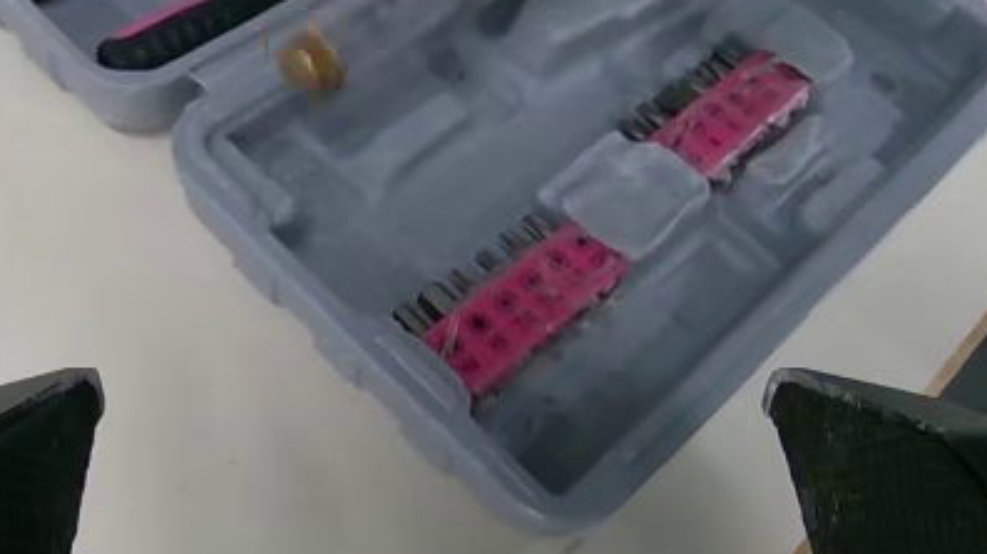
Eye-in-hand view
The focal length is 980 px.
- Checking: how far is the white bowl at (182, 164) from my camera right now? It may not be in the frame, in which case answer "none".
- none
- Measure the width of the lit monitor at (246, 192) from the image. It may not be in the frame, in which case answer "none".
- none
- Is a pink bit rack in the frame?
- yes
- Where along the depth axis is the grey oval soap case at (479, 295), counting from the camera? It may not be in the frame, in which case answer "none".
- none
